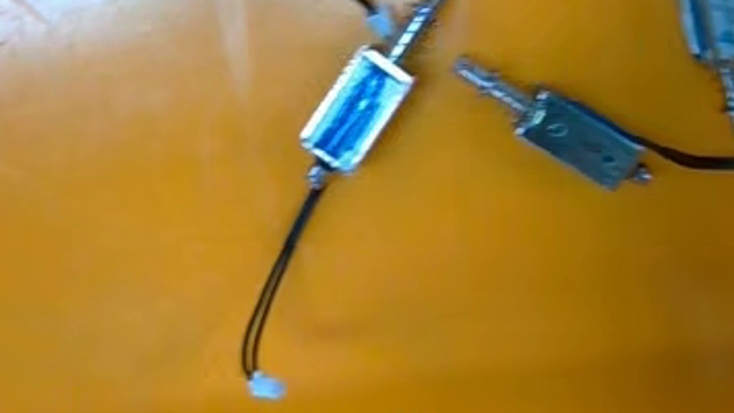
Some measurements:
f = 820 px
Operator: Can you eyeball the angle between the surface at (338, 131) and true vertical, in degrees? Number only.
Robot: 82
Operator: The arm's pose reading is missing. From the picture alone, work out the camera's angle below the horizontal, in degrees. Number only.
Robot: 72
